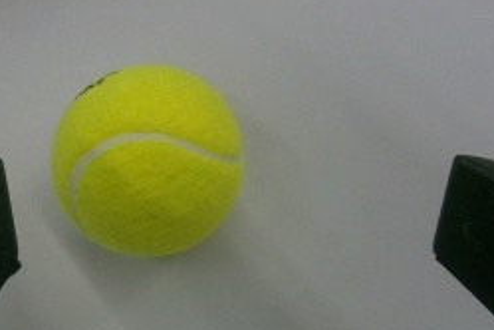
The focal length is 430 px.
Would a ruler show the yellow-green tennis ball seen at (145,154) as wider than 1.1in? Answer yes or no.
Yes
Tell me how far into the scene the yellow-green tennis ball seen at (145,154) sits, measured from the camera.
12.7cm
